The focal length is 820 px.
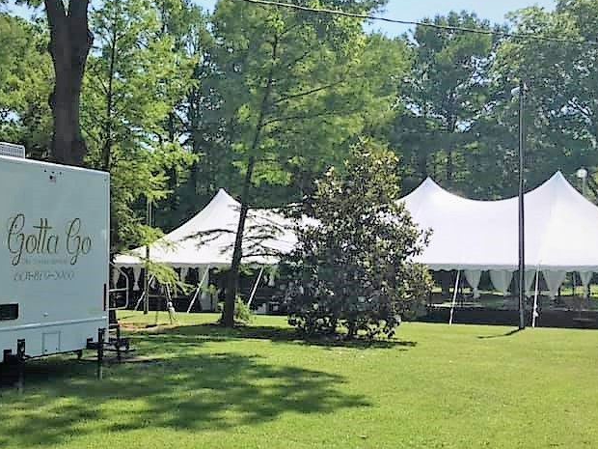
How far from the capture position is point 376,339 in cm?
1618

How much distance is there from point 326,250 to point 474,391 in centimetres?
736

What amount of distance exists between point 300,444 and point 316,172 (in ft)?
43.0

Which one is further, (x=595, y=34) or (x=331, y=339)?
(x=595, y=34)

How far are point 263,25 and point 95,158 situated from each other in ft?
15.6

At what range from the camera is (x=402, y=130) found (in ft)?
152

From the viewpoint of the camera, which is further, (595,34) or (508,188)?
(508,188)

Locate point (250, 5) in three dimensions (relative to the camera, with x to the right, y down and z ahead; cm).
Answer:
(-107, -474, 1786)

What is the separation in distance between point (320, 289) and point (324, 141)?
4.59 metres

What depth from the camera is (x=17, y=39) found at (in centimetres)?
1875

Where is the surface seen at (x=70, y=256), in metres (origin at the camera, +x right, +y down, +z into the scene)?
(-2.77, 0.39, 9.77)

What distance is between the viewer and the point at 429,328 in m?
19.1

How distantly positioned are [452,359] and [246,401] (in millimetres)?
4881

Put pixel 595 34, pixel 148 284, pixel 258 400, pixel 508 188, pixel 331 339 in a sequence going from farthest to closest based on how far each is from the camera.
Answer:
pixel 508 188, pixel 595 34, pixel 148 284, pixel 331 339, pixel 258 400

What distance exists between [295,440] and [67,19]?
9896 millimetres

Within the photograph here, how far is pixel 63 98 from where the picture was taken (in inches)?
546

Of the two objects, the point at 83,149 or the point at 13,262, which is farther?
the point at 83,149

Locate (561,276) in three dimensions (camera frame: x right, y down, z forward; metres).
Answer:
(7.63, 1.53, 24.14)

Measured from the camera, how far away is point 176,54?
60.6 feet

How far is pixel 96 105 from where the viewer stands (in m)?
17.3

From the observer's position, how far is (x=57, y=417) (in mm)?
7540

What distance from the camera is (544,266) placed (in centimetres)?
2098

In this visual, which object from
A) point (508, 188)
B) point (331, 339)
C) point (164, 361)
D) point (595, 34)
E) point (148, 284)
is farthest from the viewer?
point (508, 188)
